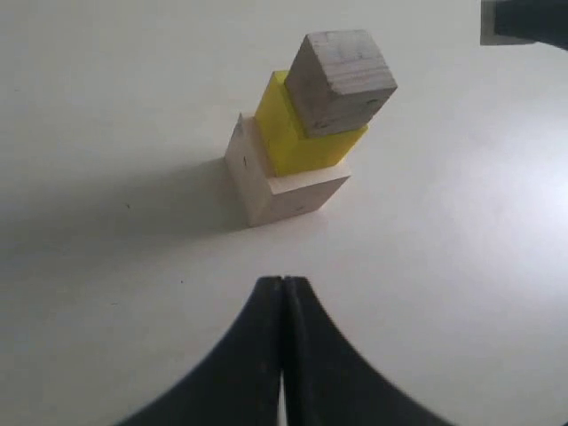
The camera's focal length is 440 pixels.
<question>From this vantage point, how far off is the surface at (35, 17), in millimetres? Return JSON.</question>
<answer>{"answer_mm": 452}</answer>
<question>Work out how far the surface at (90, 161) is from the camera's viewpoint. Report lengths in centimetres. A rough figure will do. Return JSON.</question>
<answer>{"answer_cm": 40}</answer>
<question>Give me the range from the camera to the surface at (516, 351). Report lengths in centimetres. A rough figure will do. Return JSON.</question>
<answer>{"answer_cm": 45}</answer>
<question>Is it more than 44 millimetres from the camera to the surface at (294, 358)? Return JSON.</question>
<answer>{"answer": true}</answer>
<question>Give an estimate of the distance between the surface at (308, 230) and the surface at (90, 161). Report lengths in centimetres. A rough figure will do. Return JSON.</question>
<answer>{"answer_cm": 21}</answer>
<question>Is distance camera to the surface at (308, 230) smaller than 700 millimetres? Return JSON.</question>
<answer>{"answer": true}</answer>
